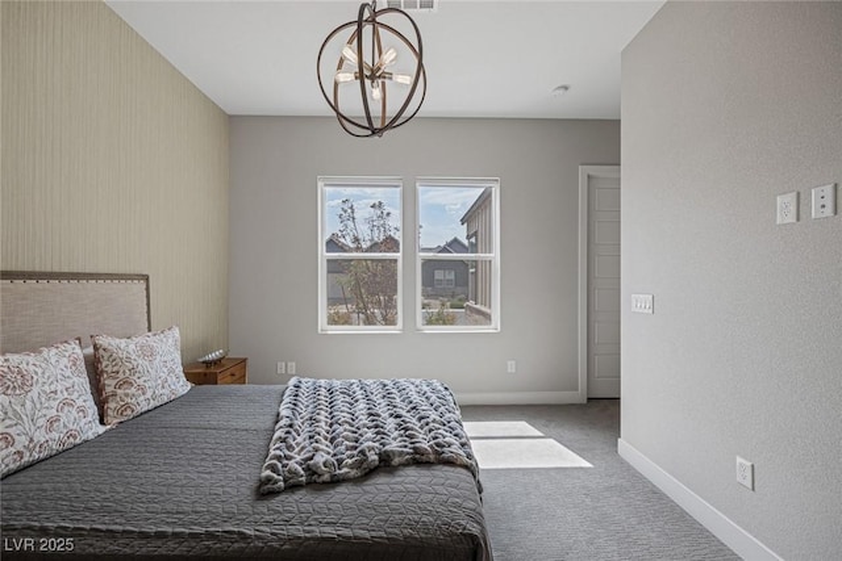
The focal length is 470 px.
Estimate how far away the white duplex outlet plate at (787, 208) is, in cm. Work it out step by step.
Edge pixels: (787, 192), (787, 224)
Real size ≈ 12.0 cm
Apparent size = 224 − 192 = 32 px
Distance = focal length × real size / apparent size = 470 × 12.0 / 32 = 176.2 cm
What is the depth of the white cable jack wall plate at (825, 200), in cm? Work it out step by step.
Edge pixels: (823, 185), (823, 218)
Real size ≈ 11.5 cm
Apparent size = 218 − 185 = 33 px
Distance = focal length × real size / apparent size = 470 × 11.5 / 33 = 163.8 cm
